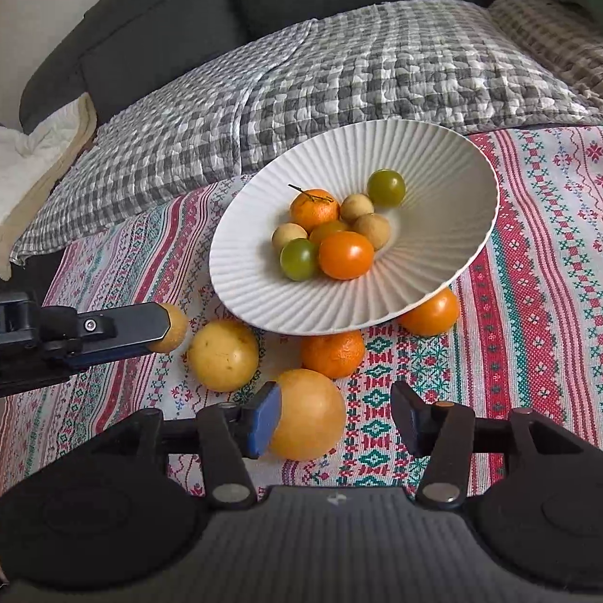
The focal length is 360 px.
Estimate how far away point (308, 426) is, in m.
0.165
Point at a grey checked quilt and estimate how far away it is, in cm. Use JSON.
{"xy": [362, 67], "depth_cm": 32.2}
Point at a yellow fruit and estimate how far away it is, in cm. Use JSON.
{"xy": [222, 356], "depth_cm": 21.0}
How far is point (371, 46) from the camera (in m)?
0.359
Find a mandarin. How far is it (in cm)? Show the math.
Pixel: (333, 354)
Endpoints: (301, 361), (365, 352)
Span in the image = sqrt((365 - 301)**2 + (361 - 352)**2) = 65 px
Actual span ~ 3.7 cm
Depth = focal length * actual span / span in the image = 360 * 3.7 / 65 = 20.5 cm
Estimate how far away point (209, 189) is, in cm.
36.6
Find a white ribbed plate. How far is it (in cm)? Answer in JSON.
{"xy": [434, 154], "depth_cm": 24.8}
